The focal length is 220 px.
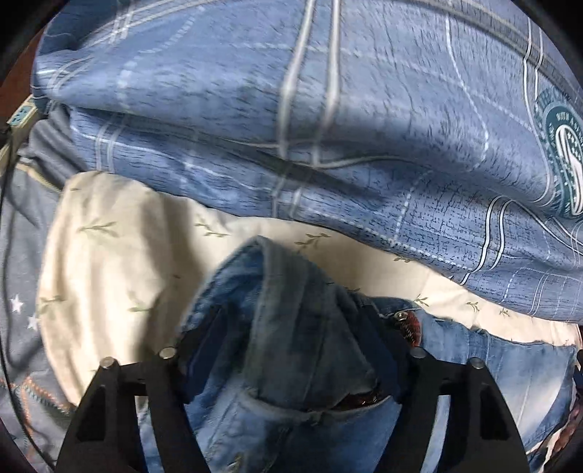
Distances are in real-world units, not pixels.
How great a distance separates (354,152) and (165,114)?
0.329ft

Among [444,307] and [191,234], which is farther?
[444,307]

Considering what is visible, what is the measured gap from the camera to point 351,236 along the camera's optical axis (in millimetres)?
164

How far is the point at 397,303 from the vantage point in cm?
15.7

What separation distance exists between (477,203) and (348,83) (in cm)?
11.3

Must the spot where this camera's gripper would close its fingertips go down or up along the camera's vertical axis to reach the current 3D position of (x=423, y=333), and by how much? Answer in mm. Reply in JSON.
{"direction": "down", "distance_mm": 28}

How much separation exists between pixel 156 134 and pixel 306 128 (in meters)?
0.11

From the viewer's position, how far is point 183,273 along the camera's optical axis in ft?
0.41

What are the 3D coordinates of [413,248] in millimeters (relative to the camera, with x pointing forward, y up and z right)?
(154, 1, 94)

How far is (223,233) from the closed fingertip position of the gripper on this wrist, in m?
0.07

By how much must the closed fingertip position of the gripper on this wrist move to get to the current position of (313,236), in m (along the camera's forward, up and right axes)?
(0.034, 0.045, 0.017)

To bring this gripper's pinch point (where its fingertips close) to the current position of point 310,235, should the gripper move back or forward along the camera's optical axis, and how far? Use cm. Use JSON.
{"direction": "forward", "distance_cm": 3.4}

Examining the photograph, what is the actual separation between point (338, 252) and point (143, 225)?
0.438ft

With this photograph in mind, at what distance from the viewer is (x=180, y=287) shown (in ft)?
0.39

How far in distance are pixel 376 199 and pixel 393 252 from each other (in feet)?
0.17

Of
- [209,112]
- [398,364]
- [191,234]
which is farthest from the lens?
[191,234]

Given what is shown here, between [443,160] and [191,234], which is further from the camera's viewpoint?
[191,234]

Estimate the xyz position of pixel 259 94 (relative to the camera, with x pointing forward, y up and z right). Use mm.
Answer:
(76, 65, -13)

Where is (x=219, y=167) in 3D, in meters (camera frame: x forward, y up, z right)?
(0.136, 0.055, -0.047)

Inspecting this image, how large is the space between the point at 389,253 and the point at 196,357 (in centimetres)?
15.6

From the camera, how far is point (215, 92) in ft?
0.25

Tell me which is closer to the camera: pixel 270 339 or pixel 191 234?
pixel 270 339

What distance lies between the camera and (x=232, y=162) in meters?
0.13

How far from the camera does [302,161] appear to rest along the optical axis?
11.0cm

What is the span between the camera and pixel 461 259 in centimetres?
14.5

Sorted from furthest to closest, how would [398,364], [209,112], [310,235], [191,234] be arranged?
[310,235], [191,234], [209,112], [398,364]

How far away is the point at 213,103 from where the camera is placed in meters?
0.08
